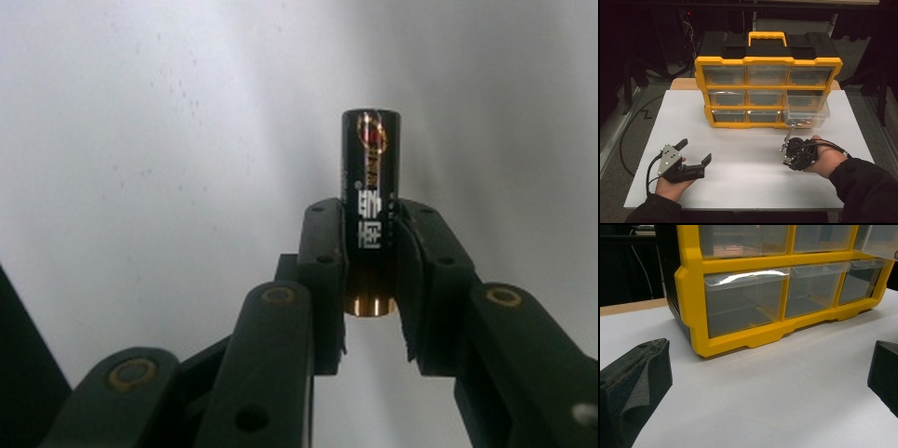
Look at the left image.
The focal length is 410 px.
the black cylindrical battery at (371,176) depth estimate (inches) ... 4
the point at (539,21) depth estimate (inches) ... 5
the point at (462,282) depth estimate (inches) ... 3
